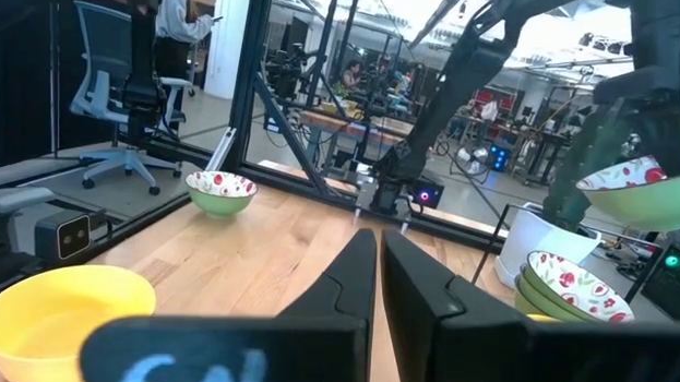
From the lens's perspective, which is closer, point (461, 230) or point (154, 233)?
point (154, 233)

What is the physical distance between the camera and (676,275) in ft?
9.007

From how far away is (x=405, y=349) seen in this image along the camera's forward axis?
0.076 meters

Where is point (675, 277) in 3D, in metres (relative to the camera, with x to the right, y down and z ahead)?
(2.622, 0.680, 2.748)

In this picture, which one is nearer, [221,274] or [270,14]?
[221,274]

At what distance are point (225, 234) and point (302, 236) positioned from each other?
130 mm

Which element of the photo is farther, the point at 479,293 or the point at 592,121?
the point at 592,121

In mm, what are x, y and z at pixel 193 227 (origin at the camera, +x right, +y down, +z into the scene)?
(-229, 57, 551)

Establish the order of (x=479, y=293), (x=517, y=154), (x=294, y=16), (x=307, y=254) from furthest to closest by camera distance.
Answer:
1. (x=517, y=154)
2. (x=294, y=16)
3. (x=307, y=254)
4. (x=479, y=293)

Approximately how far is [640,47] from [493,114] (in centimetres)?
432.2

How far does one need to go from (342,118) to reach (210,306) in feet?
5.852

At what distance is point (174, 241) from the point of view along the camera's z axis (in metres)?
0.498

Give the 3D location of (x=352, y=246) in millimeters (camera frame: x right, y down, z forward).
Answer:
(3, 14, 90)

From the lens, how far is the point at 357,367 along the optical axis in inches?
1.41

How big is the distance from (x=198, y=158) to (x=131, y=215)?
1.058 feet

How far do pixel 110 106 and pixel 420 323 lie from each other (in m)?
2.437

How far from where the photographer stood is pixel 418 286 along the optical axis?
6.8 centimetres

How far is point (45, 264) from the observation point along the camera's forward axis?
0.371 meters

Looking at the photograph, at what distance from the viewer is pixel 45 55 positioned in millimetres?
2150

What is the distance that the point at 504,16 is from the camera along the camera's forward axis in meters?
0.541

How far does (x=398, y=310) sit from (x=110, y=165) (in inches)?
113.33

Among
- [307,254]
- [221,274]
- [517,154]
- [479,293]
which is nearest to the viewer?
[479,293]

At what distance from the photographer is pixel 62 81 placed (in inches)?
90.38
